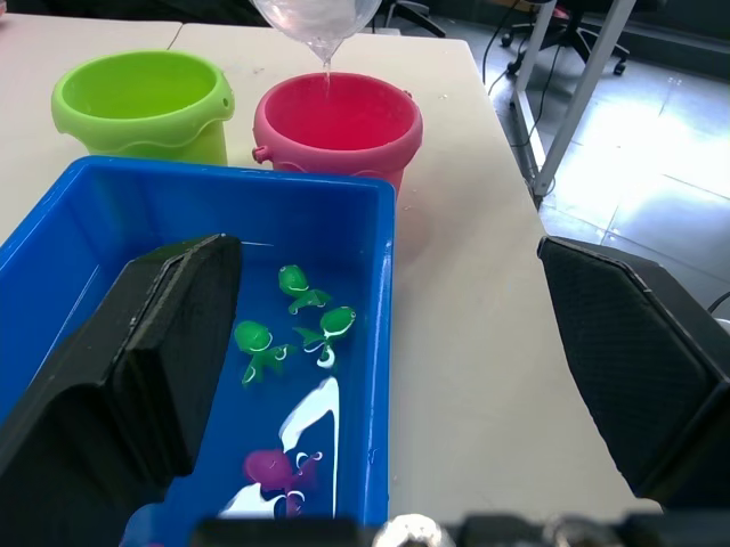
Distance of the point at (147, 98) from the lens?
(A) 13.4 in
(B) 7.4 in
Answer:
A
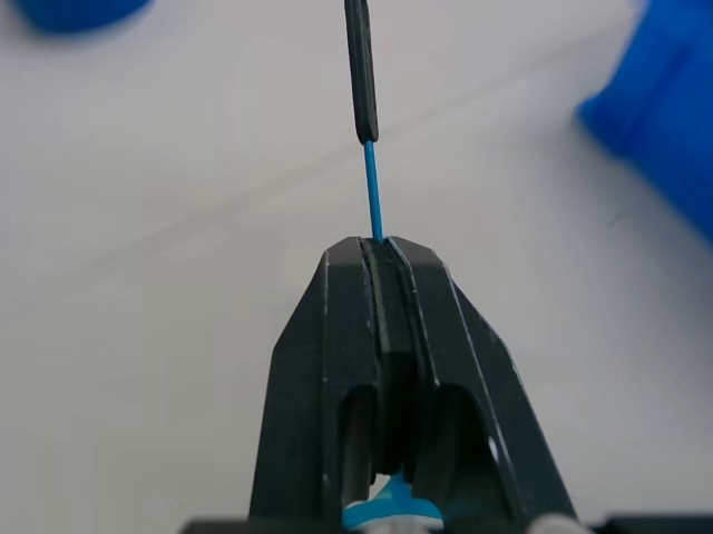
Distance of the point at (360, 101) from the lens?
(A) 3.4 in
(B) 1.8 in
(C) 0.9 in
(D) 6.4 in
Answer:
A
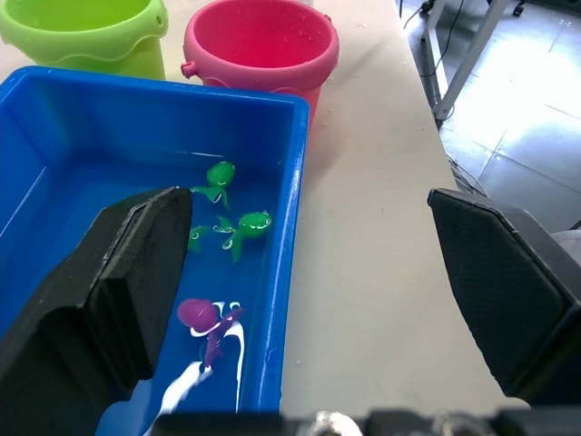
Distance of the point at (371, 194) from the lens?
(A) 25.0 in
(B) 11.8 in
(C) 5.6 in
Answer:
B
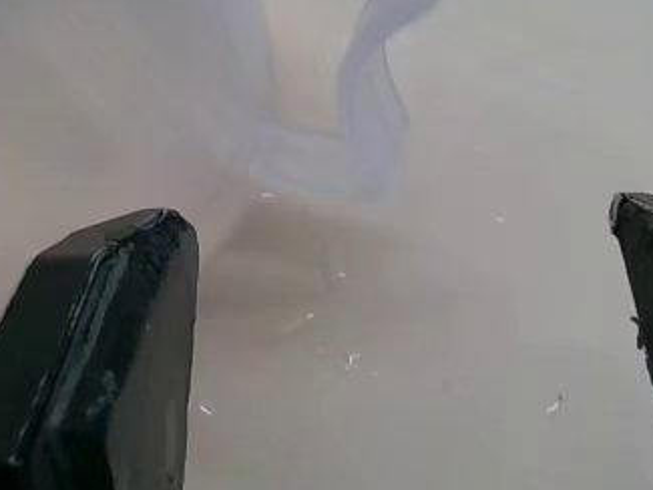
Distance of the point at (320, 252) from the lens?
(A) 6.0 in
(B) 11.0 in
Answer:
A
